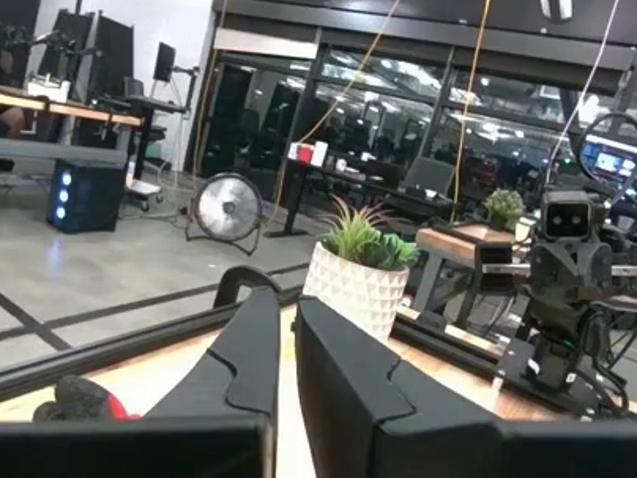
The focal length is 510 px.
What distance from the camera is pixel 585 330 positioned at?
716mm

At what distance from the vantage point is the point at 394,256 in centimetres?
69.6

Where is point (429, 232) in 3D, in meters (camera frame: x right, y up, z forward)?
(0.447, 0.027, 2.174)

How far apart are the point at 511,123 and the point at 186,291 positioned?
3.366 meters

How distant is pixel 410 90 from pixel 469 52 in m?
0.611

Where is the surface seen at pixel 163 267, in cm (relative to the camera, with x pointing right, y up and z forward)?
(-111.6, -20.4, 355.5)

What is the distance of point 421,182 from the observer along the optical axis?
16.723 feet

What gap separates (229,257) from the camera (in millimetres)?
4287

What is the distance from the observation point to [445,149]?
507.4cm

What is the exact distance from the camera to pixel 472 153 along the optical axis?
4971mm

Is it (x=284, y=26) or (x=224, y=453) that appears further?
(x=284, y=26)

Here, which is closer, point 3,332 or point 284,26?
point 3,332

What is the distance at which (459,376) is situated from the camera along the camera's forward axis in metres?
0.756

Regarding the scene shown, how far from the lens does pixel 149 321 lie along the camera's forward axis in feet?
8.842

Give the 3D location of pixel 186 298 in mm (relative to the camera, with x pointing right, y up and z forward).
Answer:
(-832, -378, 3143)

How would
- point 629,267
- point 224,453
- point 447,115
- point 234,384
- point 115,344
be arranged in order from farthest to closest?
point 447,115 → point 629,267 → point 115,344 → point 234,384 → point 224,453

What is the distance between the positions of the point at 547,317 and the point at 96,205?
3.748 metres

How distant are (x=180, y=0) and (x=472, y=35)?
290.5cm

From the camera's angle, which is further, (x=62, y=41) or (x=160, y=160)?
(x=160, y=160)

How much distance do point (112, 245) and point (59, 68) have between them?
4.483 ft

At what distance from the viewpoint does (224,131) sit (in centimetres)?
539.9

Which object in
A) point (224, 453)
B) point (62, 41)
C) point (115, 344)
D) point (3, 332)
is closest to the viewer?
point (224, 453)

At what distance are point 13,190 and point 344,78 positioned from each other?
3.402 meters
